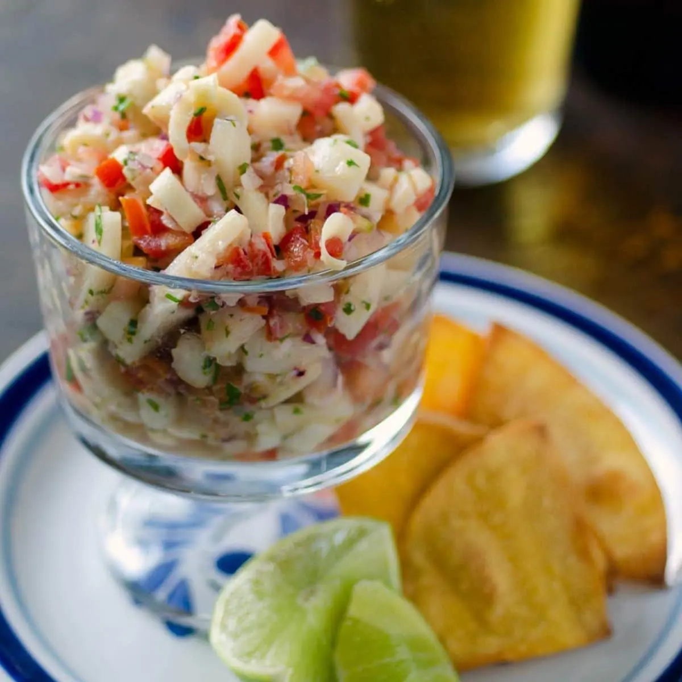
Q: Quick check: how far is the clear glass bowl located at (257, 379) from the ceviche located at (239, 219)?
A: 3 cm
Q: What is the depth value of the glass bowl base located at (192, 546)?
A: 33 cm
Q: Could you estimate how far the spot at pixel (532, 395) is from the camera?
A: 35 cm
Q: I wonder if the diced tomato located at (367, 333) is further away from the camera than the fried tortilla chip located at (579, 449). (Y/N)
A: N
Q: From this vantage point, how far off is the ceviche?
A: 25 cm
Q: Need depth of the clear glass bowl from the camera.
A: 26 cm
